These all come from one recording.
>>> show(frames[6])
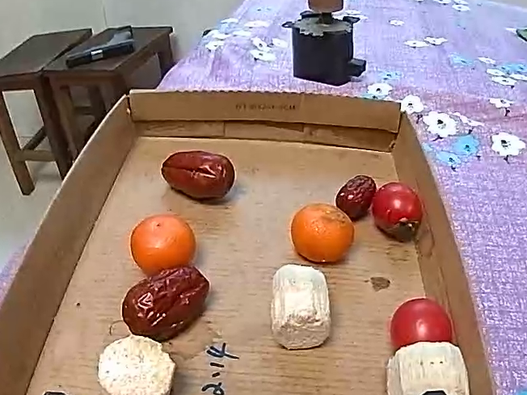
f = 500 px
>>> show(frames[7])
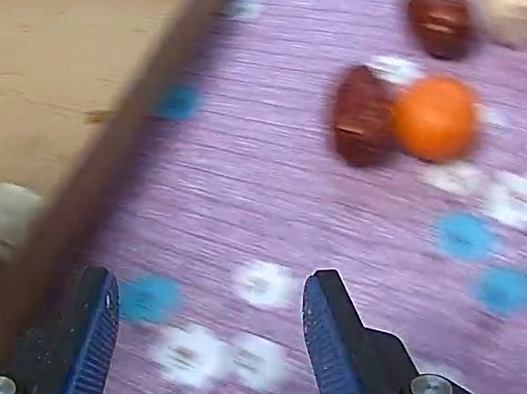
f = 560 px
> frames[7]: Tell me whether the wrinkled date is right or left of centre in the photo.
right
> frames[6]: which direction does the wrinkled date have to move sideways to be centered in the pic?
right
